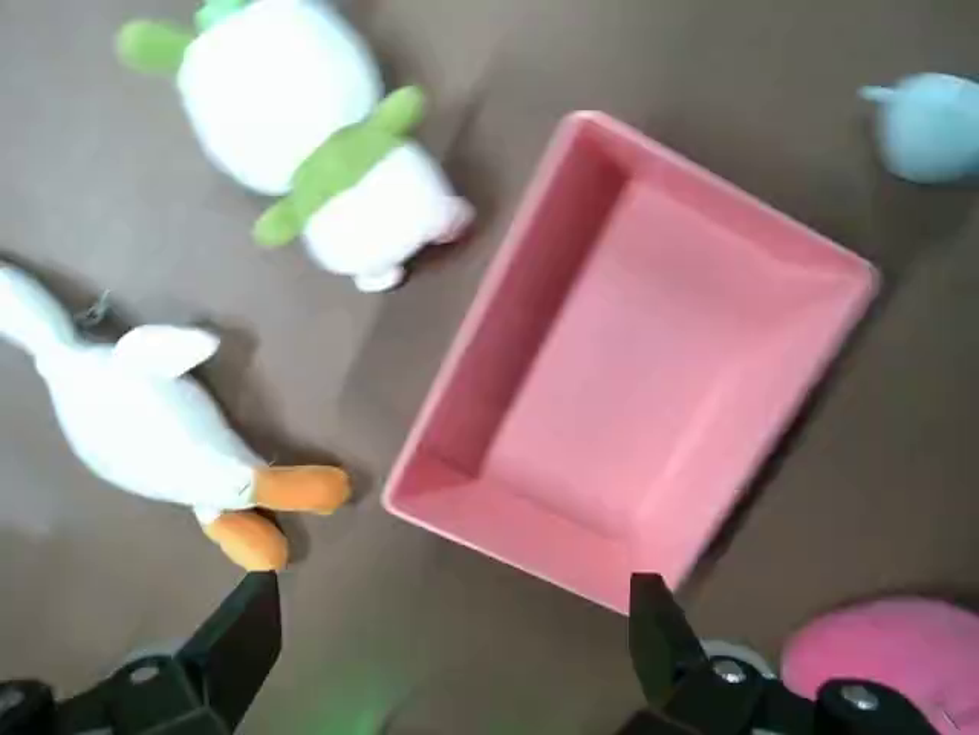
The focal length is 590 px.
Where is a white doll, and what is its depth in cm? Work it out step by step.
Pixel: (141, 424)
Edges: (90, 468), (215, 337)
Size in the image = sqrt((215 - 90)^2 + (468 - 337)^2) = 181 px
Real size: about 14.7 cm
Distance from the camera = focal length * real size / size in the image = 590 * 14.7 / 181 = 47.9 cm
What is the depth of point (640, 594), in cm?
12.8
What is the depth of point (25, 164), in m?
0.493
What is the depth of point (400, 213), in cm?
43.3
